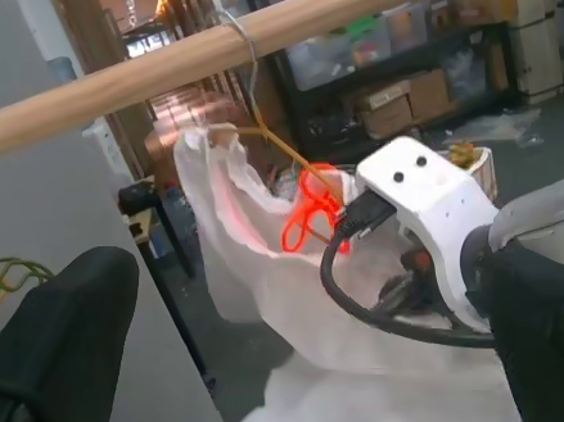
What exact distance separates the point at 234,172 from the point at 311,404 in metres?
0.203

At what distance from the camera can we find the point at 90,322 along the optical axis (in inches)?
2.97

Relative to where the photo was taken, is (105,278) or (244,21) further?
(244,21)

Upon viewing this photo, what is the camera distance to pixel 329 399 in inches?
16.10

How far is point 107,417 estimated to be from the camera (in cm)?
7.8

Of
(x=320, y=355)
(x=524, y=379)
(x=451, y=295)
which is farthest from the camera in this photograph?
(x=320, y=355)

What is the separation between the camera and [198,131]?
0.369m

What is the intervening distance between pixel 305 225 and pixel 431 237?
11.5 centimetres

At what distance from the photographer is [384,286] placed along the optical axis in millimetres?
298

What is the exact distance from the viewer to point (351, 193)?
1.053ft

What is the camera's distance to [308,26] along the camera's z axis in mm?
275

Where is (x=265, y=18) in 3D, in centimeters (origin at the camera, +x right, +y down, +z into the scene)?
(-0.9, -10.2, 27.0)

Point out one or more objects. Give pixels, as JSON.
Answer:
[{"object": "wire hanger", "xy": [264, 125]}]

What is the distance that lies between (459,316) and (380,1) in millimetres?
167

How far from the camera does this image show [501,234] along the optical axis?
228 millimetres

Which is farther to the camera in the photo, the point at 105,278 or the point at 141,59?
the point at 141,59

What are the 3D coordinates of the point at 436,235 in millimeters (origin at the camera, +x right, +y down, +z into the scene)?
(75, 12, 248)
